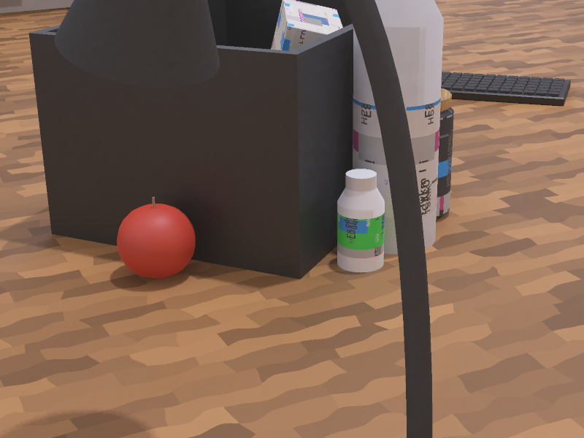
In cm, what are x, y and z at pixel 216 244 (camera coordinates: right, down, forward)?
(-7.6, 2.6, 98.6)

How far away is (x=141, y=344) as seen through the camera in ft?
2.749

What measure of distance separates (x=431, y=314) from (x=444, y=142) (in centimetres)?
24.8

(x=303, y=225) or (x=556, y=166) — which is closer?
(x=303, y=225)

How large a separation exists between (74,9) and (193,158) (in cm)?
36.1

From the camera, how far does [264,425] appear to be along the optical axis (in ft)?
2.360

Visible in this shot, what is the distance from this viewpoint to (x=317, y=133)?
37.12 inches

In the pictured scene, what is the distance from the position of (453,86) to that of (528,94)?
0.122 metres

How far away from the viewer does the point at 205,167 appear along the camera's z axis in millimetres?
960

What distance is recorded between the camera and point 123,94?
97.3 centimetres

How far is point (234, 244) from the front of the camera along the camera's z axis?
97.6 centimetres

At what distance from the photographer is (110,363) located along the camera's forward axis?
0.809m

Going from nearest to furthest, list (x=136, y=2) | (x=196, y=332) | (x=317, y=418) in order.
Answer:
(x=136, y=2), (x=317, y=418), (x=196, y=332)

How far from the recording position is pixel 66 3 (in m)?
2.487

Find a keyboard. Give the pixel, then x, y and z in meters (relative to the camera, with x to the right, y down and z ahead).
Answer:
(506,88), at (0.345, -0.210, 1.584)

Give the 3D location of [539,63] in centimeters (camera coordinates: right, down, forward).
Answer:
(45.9, -28.8, 182.7)

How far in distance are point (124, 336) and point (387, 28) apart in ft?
1.227
